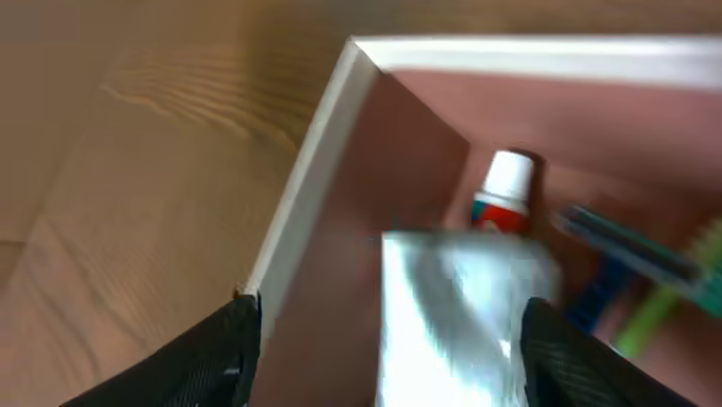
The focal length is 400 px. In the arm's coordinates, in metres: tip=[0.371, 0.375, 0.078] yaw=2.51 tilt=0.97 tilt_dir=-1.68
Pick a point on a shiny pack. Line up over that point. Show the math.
Shiny pack: at (462, 303)
Going straight down, the gripper lands at: (479, 332)
Offset right in the picture ≈ -0.005 m
Offset up in the picture ≈ 0.010 m
Picture right, in the arm's axes = (cos(yaw), sin(yaw)) = (cos(2.51), sin(2.51)) = (-0.807, 0.590)
Picture up, in the arm's axes = (-sin(yaw), cos(yaw)) = (-0.590, -0.807)
Move = offset right × picture right + offset up × picture up = -0.005 × (-0.807, 0.590) + 0.010 × (-0.590, -0.807) = (-0.002, -0.011) m
New position = tip + move = (0.371, 0.375) + (-0.002, -0.011) = (0.369, 0.364) m
Length of the move = √((-0.002)² + (-0.011)²) = 0.011 m
Already lined up (within 0.02 m)? 0.011 < 0.02, so yes
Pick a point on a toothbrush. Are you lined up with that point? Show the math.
Toothbrush: at (689, 260)
Going straight down, the gripper lands at: (479, 332)
Offset right in the picture ≈ 0.062 m
Offset up in the picture ≈ 0.022 m
Picture right, in the arm's axes = (cos(yaw), sin(yaw)) = (cos(2.51), sin(2.51)) = (-0.807, 0.590)
Picture up, in the arm's axes = (-sin(yaw), cos(yaw)) = (-0.590, -0.807)
Move = offset right × picture right + offset up × picture up = 0.062 × (-0.807, 0.590) + 0.022 × (-0.590, -0.807) = (-0.063, 0.019) m
New position = tip + move = (0.371, 0.375) + (-0.063, 0.019) = (0.308, 0.394) m
Length of the move = √((-0.063)² + 0.019²) = 0.066 m
Lined up (within 0.02 m)? 0.066 ≥ 0.02, so no
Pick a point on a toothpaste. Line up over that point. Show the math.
Toothpaste: at (504, 192)
Going straight down, the gripper lands at: (479, 332)
Offset right in the picture ≈ 0.009 m
Offset up in the picture ≈ 0.051 m
Picture right, in the arm's axes = (cos(yaw), sin(yaw)) = (cos(2.51), sin(2.51)) = (-0.807, 0.590)
Picture up, in the arm's axes = (-sin(yaw), cos(yaw)) = (-0.590, -0.807)
Move = offset right × picture right + offset up × picture up = 0.009 × (-0.807, 0.590) + 0.051 × (-0.590, -0.807) = (-0.037, -0.036) m
New position = tip + move = (0.371, 0.375) + (-0.037, -0.036) = (0.334, 0.339) m
Length of the move = √((-0.037)² + (-0.036)²) = 0.052 m
Already lined up (within 0.02 m)? 0.052 ≥ 0.02, so no
